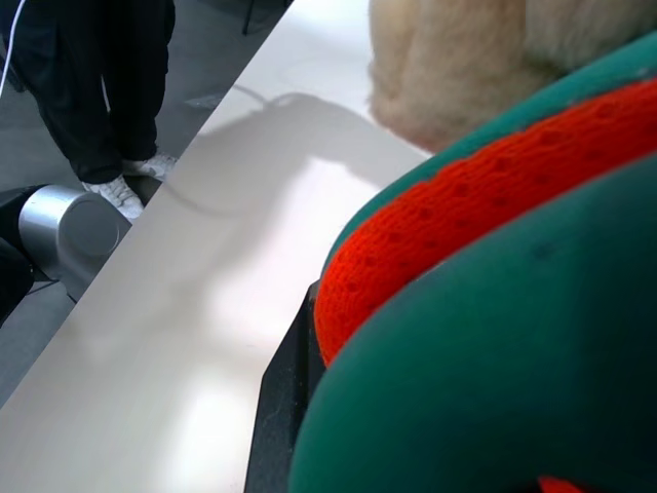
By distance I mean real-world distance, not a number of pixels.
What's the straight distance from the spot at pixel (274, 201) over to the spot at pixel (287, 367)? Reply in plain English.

Somewhere around 23.3 cm.

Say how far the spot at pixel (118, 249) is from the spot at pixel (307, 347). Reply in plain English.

I'd say 21.3 cm.

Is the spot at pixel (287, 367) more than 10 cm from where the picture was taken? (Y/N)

N

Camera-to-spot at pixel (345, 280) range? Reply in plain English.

6.5 cm, roughly.

